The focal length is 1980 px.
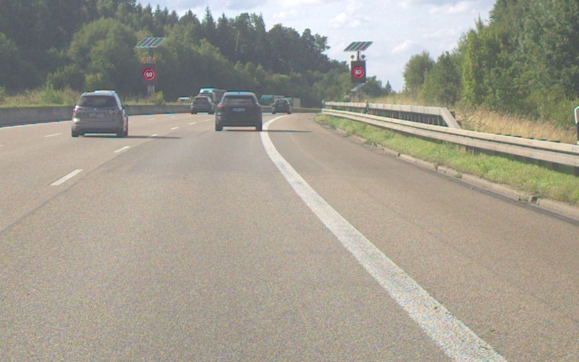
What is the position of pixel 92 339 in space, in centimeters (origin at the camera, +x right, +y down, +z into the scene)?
(-118, 95, 1194)

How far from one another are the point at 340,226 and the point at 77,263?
5.76 metres

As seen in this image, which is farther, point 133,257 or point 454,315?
point 133,257

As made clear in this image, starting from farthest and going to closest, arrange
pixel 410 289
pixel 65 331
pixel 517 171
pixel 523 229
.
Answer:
pixel 517 171 > pixel 523 229 > pixel 410 289 > pixel 65 331

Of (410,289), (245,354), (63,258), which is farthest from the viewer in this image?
(63,258)

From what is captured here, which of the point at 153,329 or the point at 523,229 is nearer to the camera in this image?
the point at 153,329

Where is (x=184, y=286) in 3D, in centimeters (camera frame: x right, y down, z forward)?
(-80, 80, 1511)

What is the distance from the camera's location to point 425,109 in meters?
60.0

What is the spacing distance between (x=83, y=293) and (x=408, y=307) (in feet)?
7.87

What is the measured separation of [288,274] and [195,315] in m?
3.14

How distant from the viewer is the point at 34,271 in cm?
1620

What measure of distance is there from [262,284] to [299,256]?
2768 mm

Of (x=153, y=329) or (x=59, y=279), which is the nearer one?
(x=153, y=329)

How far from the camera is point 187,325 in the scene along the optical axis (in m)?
12.7

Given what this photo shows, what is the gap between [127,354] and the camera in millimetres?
11299

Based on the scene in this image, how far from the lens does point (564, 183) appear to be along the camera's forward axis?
94.1 ft

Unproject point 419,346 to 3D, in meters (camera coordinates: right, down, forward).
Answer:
(0.77, 0.98, 11.89)

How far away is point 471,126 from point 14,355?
32825 mm

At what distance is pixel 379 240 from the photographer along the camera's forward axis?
66.0ft

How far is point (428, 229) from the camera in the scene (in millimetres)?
21735

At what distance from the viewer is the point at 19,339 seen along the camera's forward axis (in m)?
12.0

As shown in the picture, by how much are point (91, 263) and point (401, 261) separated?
2797 millimetres

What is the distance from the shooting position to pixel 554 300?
47.9 ft
